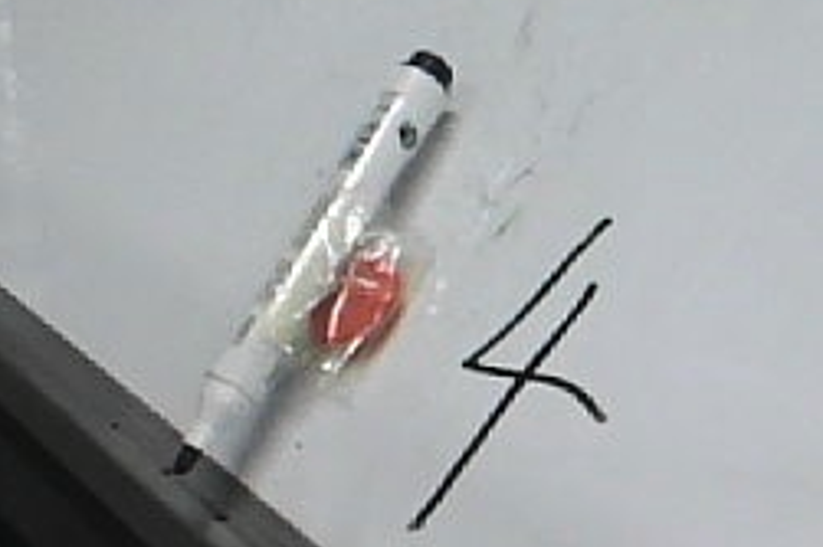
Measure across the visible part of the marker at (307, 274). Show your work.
Physical size: about 12.1 cm
Edge pixels: (202, 454), (436, 56)
Apparent size = sqrt((436 - 202)^2 + (454 - 56)^2) = 462 px
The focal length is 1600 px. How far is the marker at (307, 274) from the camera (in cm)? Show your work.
Distance = focal length * physical size / apparent size = 1600 * 12.1 / 462 = 41.9 cm
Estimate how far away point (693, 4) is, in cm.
40.1
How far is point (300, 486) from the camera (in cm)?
40.7
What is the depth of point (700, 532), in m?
0.33
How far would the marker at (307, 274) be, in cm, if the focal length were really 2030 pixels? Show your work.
Distance = focal length * physical size / apparent size = 2030 * 12.1 / 462 = 53.2 cm
